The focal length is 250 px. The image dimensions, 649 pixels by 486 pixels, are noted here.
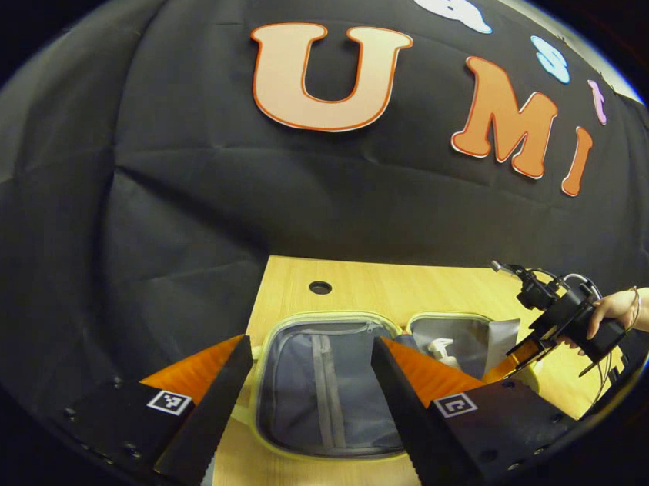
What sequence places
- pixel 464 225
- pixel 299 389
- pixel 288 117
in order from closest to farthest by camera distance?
1. pixel 299 389
2. pixel 288 117
3. pixel 464 225

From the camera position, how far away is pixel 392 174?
1.774 feet

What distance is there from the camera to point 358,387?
32.1 centimetres

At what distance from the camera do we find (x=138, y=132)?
1.352 ft

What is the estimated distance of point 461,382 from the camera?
84mm

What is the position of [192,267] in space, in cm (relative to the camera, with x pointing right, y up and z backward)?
(-37.0, -8.1, -62.0)

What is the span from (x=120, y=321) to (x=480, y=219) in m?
1.120

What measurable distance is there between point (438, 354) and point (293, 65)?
71.2 centimetres

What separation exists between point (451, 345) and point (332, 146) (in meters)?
0.537

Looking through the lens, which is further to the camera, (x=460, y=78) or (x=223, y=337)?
(x=223, y=337)

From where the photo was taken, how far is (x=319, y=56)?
0.378 metres

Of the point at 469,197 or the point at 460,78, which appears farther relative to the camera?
the point at 469,197

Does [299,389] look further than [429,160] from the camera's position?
No

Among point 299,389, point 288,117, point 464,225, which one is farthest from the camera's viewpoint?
point 464,225

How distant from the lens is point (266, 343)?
14.02 inches

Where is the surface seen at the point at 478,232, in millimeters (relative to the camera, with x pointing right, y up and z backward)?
(476, 36, -655)

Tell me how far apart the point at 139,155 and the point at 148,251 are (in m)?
0.288

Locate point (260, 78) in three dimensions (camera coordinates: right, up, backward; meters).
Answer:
(-0.131, 0.402, -0.402)

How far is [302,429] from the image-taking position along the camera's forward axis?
0.767 ft

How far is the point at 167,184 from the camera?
1.637 feet

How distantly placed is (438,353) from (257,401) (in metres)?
0.326

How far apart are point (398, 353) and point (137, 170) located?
662mm

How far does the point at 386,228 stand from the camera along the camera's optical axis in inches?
25.23
